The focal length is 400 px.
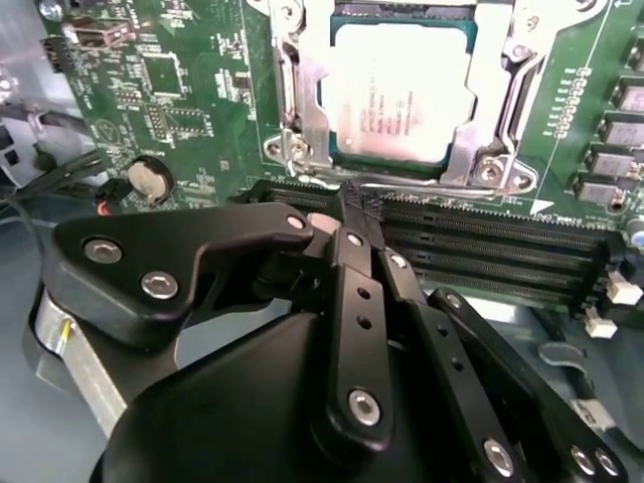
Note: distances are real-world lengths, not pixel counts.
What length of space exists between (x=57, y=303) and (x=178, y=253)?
2.2 cm

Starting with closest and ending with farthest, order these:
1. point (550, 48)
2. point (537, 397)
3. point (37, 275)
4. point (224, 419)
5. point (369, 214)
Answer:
point (224, 419)
point (537, 397)
point (550, 48)
point (369, 214)
point (37, 275)

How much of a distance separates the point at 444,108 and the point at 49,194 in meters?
0.24

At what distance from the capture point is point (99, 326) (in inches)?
2.72

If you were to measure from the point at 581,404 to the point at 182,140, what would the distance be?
0.623 feet

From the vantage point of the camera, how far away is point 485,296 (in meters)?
0.18

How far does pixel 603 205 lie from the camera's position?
13.7 cm

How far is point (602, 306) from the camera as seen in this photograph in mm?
146

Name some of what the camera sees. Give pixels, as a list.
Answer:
- thin wire lever (424, 187)

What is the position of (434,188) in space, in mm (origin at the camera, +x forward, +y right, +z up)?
(152, 43, 19)

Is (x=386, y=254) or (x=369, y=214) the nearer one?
(x=386, y=254)

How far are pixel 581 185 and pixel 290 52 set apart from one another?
4.13 inches

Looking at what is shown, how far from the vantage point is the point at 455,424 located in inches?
2.69

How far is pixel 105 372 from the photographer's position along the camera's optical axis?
0.06 m

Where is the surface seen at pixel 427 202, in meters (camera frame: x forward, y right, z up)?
(0.157, 0.042, 0.014)

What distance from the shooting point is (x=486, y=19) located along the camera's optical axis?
108 mm

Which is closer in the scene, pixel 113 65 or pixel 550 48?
pixel 550 48

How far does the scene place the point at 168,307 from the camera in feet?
0.23
